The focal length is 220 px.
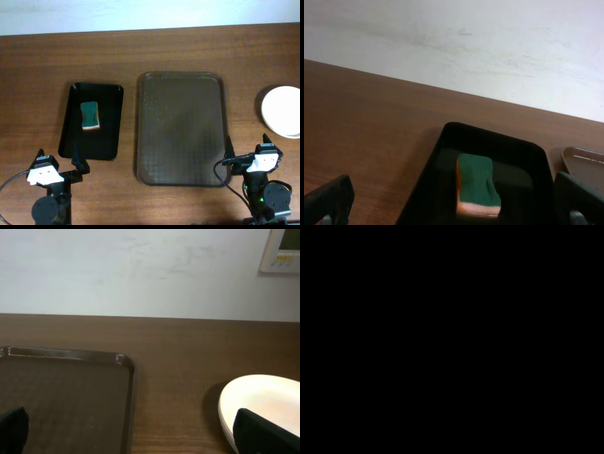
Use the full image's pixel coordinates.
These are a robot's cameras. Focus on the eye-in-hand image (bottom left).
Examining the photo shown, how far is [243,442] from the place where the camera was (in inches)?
3.57

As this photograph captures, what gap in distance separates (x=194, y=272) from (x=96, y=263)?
0.265m

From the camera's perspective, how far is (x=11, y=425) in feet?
0.254

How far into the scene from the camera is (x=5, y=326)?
52.3cm

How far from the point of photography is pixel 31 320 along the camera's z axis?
56.5 cm

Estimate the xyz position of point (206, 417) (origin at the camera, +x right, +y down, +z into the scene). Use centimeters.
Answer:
(8.2, 11.1, 32.5)

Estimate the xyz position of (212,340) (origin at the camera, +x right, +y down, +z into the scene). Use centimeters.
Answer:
(15.1, -0.3, 54.2)

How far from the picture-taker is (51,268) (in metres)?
0.555

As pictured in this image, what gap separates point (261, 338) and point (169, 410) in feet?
1.209

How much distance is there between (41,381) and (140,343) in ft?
0.751

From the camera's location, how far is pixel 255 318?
676mm

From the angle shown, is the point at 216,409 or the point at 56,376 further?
the point at 56,376

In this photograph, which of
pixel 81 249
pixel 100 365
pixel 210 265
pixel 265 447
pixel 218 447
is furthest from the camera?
pixel 210 265

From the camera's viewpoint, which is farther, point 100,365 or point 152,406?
point 100,365

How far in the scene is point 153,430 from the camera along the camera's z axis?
0.967 feet

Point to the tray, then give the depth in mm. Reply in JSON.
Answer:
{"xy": [52, 394], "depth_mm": 332}

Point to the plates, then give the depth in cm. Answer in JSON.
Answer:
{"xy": [281, 410], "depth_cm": 34.3}

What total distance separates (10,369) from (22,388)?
0.068 metres

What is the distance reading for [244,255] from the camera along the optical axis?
0.581 metres
